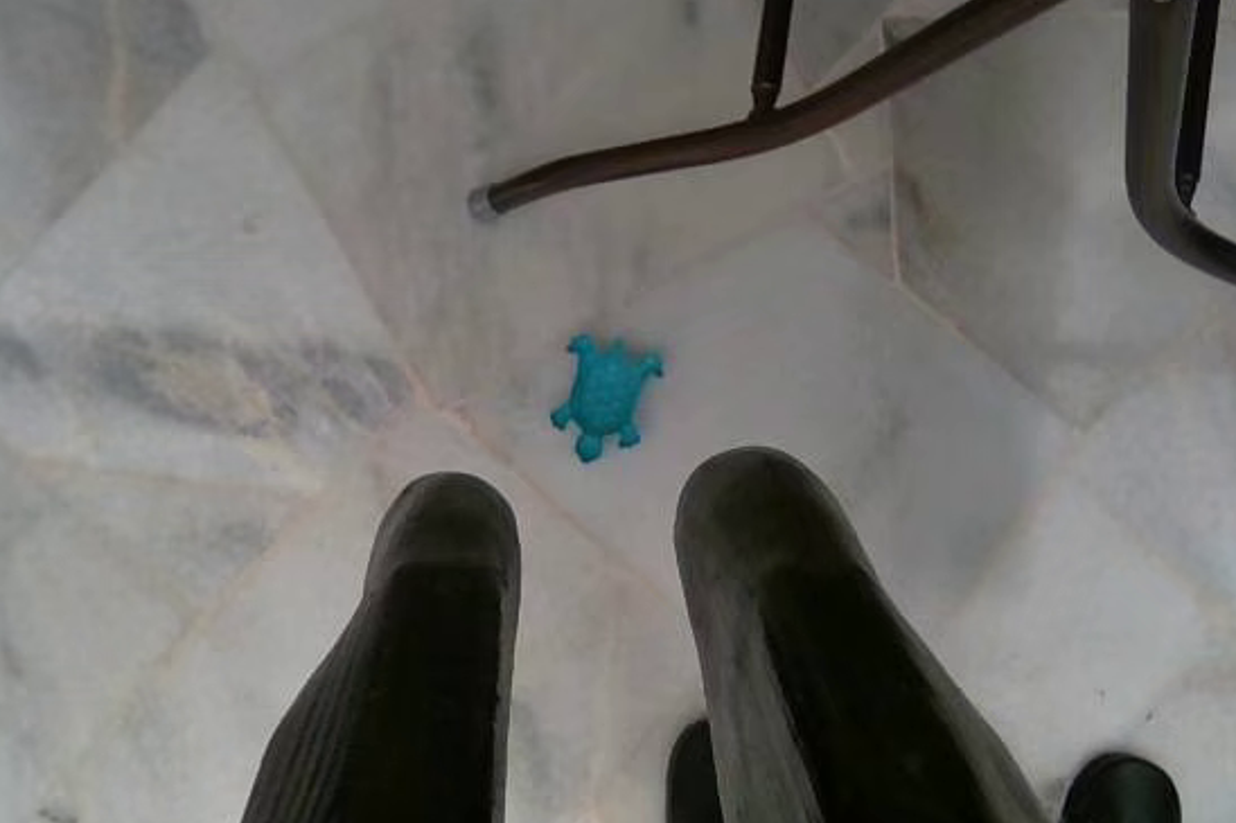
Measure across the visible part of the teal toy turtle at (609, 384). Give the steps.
Physical size: about 8.5 cm
Endpoints: (590, 460), (620, 342)
Size in pixels = sqrt((620 - 590)^2 + (460 - 342)^2) = 122 px
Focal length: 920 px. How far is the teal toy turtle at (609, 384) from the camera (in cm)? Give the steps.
Distance from the camera = focal length * physical size / size in pixels = 920 * 8.5 / 122 = 64.1 cm
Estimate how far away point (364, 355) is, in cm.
65.6
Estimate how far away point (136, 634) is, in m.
0.650
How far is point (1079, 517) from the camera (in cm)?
61.2
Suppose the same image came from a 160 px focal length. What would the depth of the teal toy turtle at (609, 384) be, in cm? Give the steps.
Distance from the camera = focal length * physical size / size in pixels = 160 * 8.5 / 122 = 11.1 cm
